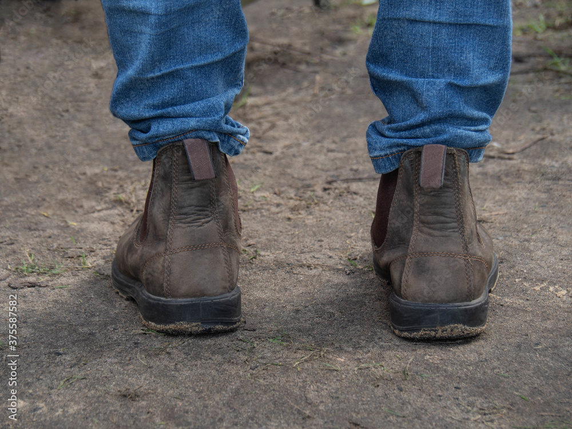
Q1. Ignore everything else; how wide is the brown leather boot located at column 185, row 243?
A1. approximately 99 mm

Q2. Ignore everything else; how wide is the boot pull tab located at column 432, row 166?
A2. approximately 19 mm

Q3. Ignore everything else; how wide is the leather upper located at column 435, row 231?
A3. approximately 93 mm

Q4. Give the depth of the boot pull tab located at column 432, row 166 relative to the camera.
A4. approximately 647 mm

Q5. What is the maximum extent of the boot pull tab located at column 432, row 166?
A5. approximately 36 mm

